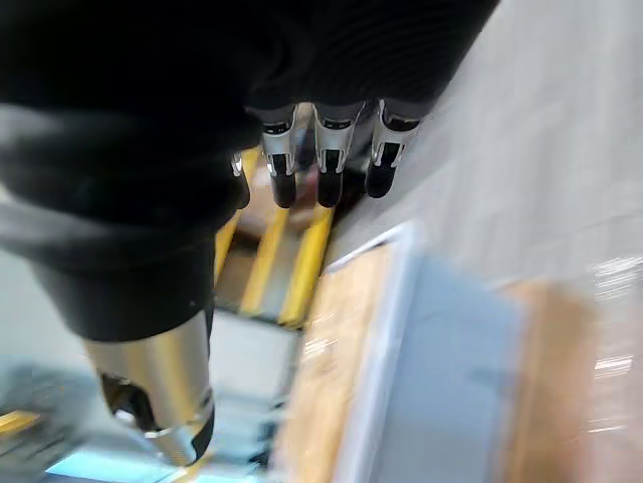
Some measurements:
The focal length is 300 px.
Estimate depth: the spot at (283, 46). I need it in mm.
55 millimeters.
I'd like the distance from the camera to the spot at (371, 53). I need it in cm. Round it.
I'd estimate 6 centimeters.
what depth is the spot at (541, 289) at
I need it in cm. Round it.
Roughly 64 centimeters.
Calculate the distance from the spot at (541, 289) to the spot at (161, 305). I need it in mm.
Straight line: 767 millimeters.
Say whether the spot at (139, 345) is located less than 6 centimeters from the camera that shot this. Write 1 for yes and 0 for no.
0
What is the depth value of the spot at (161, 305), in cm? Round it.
Maybe 9 centimeters.
